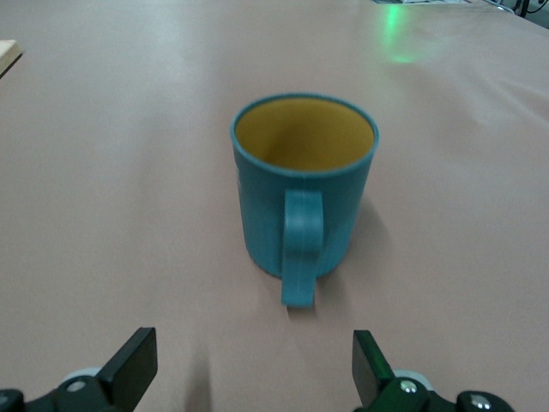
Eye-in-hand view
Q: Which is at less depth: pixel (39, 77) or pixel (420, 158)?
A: The closer one is pixel (420, 158).
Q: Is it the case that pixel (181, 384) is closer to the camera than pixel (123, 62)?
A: yes
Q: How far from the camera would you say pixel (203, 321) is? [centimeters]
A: Depth: 20.1 cm.
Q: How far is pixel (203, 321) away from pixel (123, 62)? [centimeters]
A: About 43.4 cm.
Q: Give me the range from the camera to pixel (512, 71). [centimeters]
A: I'd estimate 47.6 cm.
